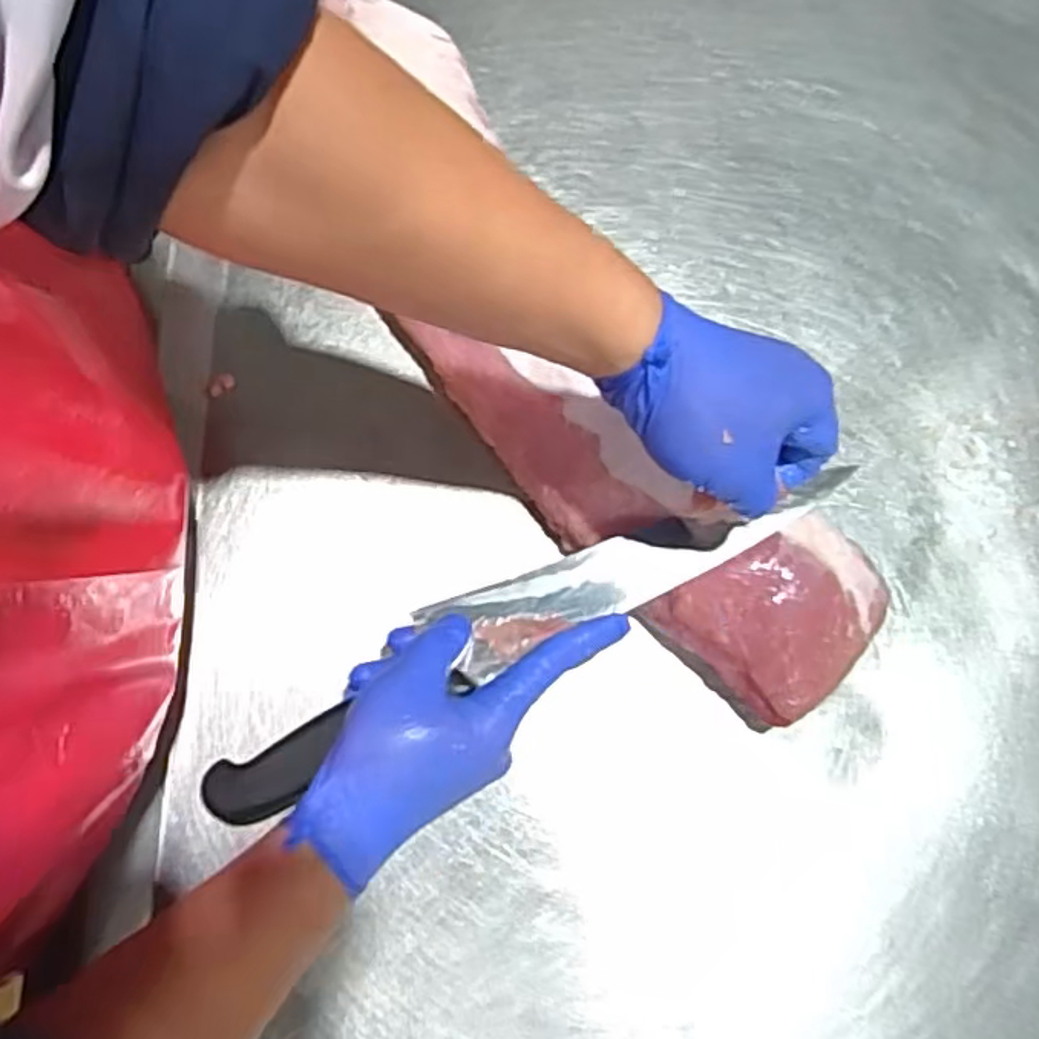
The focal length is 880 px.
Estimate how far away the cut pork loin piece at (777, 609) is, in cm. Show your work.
Opposite edges: (705, 684), (850, 540)
True size across the view ~ 11.1 cm
Size in the image = sqrt((850 - 705)**2 + (684 - 540)**2) = 204 px
Distance from the camera = focal length * true size / size in the image = 880 * 11.1 / 204 = 47.9 cm
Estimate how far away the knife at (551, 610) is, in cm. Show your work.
Opposite edges: (214, 815), (843, 465)
True size across the view ~ 37.2 cm
Size in the image = sqrt((843 - 214)**2 + (815 - 465)**2) = 720 px
Distance from the camera = focal length * true size / size in the image = 880 * 37.2 / 720 = 45.5 cm
